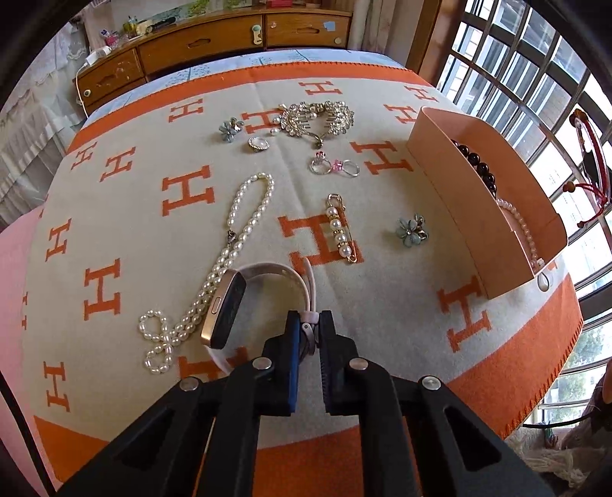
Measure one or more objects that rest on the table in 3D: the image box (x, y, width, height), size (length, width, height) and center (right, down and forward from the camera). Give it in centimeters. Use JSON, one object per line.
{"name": "blue flower earring", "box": [396, 214, 32, 33], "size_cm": [2.1, 1.8, 1.6], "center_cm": [7.4, -1.3, 15.3]}

